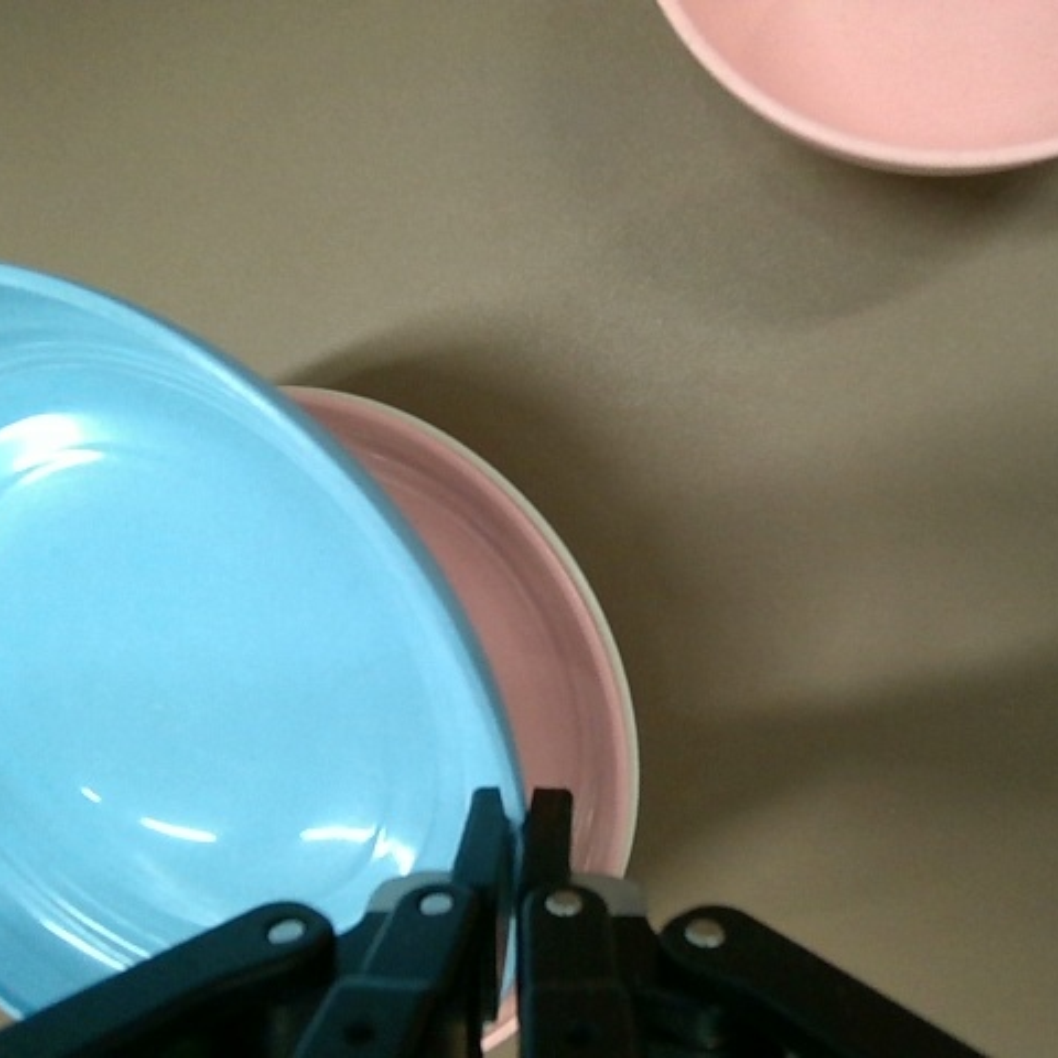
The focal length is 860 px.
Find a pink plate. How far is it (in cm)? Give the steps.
Location: (545, 642)
Endpoints: (388, 405), (636, 822)
Size in pixels = √((636 - 388)² + (822 - 405)²) = 485 px
Real size ≈ 11.4 cm
Depth = focal length · real size / size in pixels = 860 · 11.4 / 485 = 20.2 cm
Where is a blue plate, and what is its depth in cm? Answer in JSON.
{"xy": [135, 642], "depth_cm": 16.6}
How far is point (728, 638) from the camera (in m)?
0.229
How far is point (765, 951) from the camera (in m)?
0.106
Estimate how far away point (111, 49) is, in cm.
25.8
